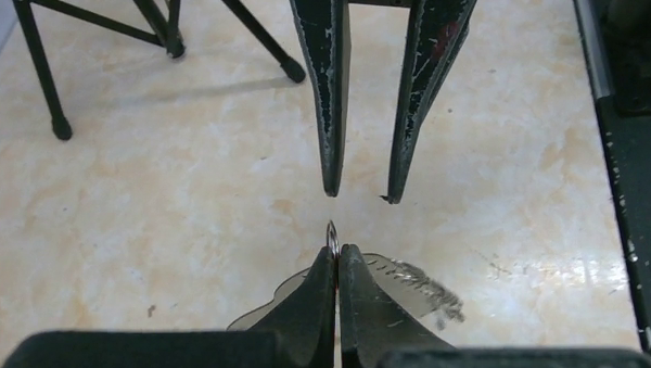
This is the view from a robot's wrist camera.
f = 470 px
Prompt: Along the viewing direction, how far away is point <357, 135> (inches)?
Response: It's 17.7 inches away.

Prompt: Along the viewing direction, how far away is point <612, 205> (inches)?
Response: It's 14.4 inches away.

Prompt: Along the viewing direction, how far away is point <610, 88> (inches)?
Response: It's 16.1 inches away.

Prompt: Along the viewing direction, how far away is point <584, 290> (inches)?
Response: It's 13.4 inches away.

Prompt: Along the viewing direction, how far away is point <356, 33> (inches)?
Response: It's 20.3 inches away.

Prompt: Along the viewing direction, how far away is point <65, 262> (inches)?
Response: It's 17.8 inches away.

